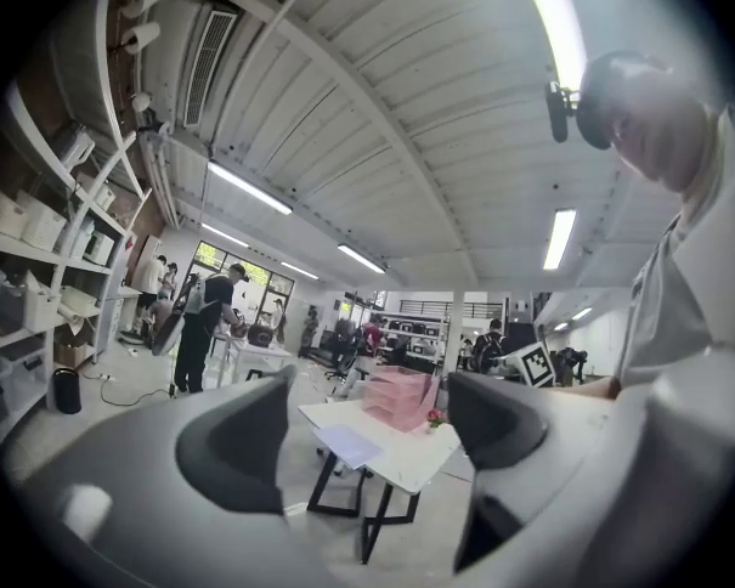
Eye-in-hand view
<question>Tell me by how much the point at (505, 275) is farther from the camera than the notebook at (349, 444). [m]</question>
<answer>I'd say 2.63 metres.</answer>
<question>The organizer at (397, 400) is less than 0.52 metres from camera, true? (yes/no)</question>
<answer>no</answer>
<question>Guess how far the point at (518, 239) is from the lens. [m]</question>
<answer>About 2.17 metres.</answer>
